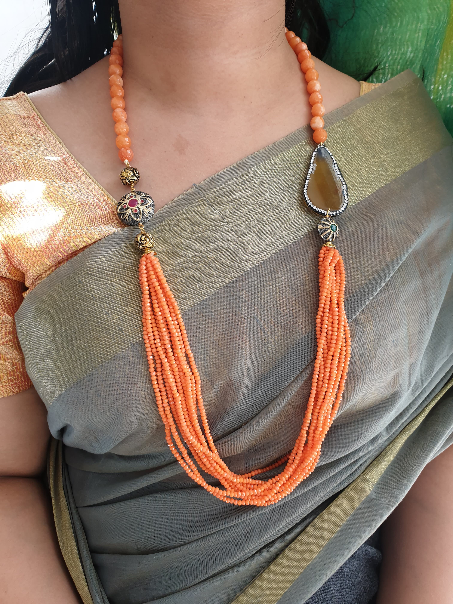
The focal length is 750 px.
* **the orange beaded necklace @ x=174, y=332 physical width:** 5.4 in
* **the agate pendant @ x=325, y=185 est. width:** 1.2 in
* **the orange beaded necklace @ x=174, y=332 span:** 12.7 in
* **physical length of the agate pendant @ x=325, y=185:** 2.6 in
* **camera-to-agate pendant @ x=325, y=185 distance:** 20.9 in
